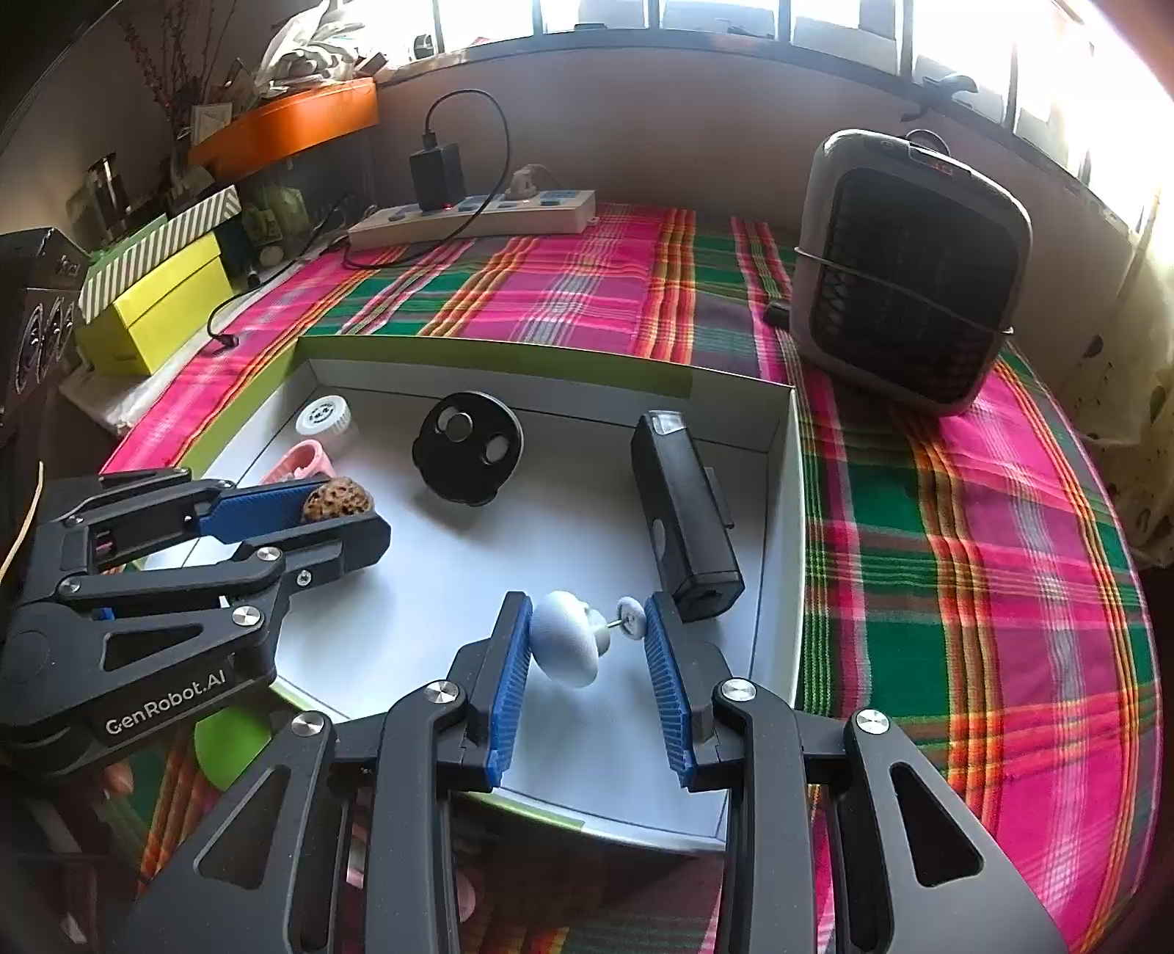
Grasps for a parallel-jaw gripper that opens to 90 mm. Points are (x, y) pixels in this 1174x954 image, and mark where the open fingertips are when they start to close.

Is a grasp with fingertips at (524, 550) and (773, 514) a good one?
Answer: No

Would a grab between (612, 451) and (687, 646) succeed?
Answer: Yes

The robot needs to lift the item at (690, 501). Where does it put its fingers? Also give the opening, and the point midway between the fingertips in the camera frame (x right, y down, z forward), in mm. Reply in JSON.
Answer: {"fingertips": [[615, 539], [733, 519]], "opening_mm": 41, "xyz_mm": [31, 12, 148]}

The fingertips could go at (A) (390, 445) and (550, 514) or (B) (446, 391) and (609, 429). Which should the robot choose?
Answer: A

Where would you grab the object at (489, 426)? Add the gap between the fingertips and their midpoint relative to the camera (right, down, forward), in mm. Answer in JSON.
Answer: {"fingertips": [[373, 464], [580, 452]], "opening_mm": 86, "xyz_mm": [-44, -14, 173]}

